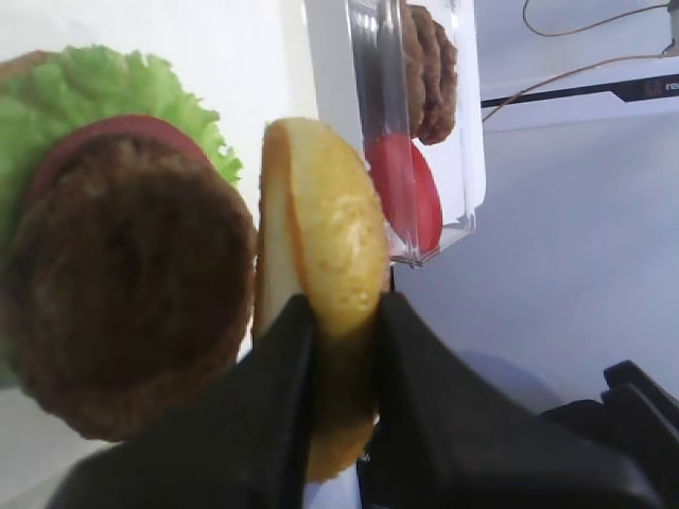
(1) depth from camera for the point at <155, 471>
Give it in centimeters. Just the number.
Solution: 5
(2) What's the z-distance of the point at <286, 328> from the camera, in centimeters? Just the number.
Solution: 10
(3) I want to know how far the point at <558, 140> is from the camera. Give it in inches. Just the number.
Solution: 52
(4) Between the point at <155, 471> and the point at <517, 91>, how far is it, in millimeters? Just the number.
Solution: 1140
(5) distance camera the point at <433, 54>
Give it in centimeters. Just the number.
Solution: 32
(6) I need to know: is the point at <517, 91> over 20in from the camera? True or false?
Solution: true
